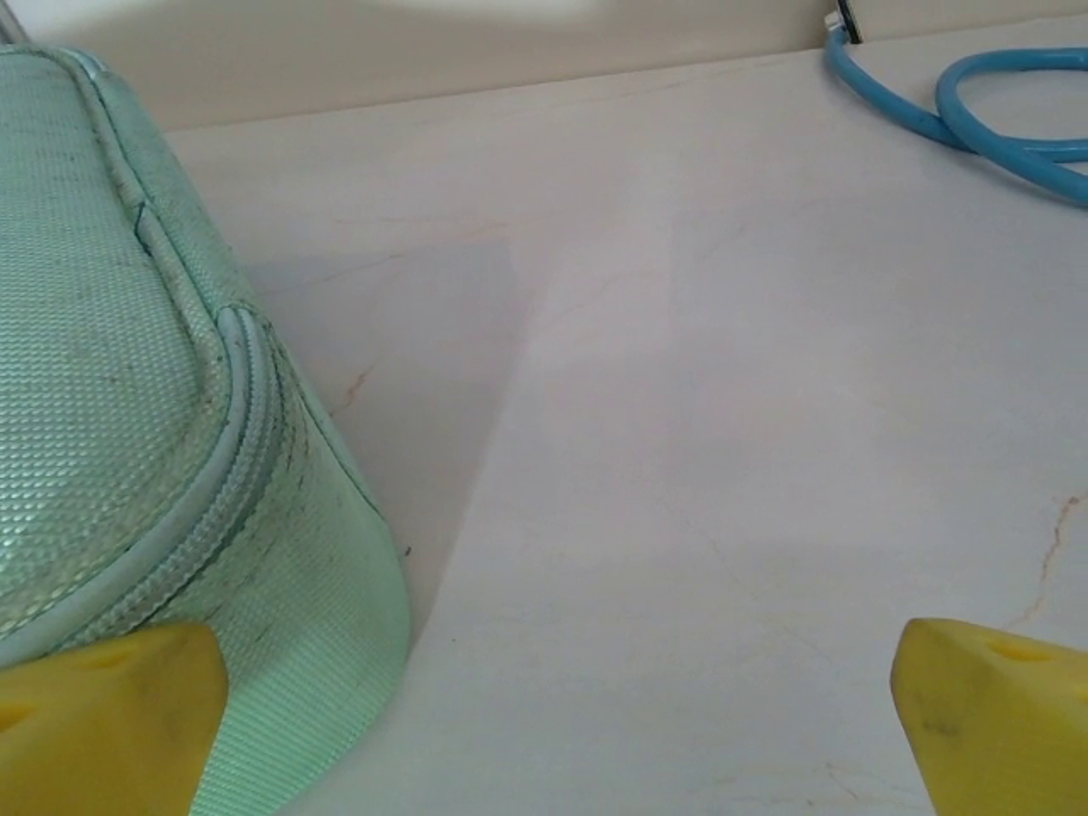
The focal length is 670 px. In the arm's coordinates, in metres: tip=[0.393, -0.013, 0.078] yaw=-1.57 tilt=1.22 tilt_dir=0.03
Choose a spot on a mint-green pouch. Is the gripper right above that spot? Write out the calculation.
Mint-green pouch: pixel (118, 391)
Going straight down, the gripper lands at: (585, 782)
Gap right in the picture ≈ -0.064 m
Gap up in the picture ≈ 0.032 m
Picture right, in the arm's axes = (cos(yaw), sin(yaw)) = (cos(-1.57), sin(-1.57)) = (0.001, -1.000)
Picture up, in the arm's axes = (-sin(yaw), cos(yaw)) = (1.000, 0.001)
Move = gap right × picture right + gap up × picture up = -0.064 × (0.001, -1.000) + 0.032 × (1.000, 0.001) = (0.032, 0.064) m
New position = tip + move = (0.393, -0.013) + (0.032, 0.064) = (0.425, 0.051) m
Length of the move = √(0.032² + 0.064²) = 0.072 m
Lined up (within 0.02 m)? 0.072 ≥ 0.02, so no
